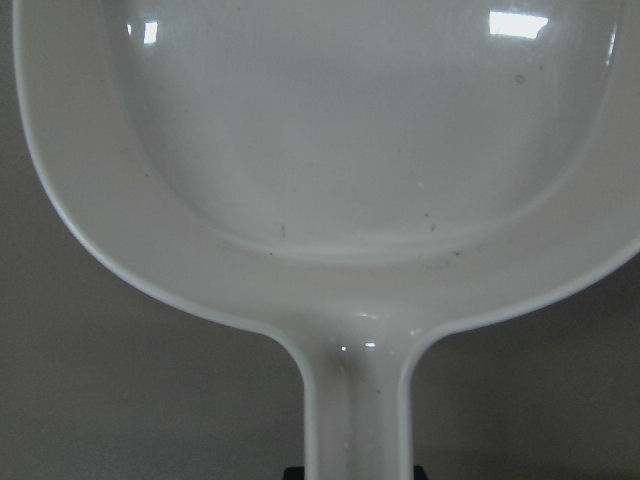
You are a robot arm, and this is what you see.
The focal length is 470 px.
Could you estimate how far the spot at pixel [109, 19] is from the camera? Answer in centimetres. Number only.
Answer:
19.8
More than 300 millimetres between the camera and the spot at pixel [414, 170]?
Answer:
no
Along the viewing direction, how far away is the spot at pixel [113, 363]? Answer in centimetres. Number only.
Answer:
23.9
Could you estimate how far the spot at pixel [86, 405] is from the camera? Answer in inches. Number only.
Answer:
9.7
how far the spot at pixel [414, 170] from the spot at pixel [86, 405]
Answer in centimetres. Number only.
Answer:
20.7
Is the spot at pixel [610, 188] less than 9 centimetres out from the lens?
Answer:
no
